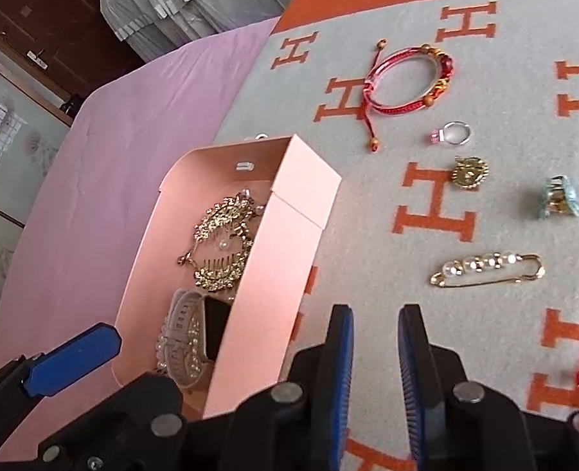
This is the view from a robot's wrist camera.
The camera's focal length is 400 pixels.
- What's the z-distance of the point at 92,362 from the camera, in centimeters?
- about 17.7 cm
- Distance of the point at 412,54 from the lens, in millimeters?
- about 246 mm
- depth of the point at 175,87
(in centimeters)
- about 86.7 cm
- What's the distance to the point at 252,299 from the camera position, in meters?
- about 0.199 m
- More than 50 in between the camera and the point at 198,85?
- no
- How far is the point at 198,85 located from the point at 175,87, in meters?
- about 0.119 m
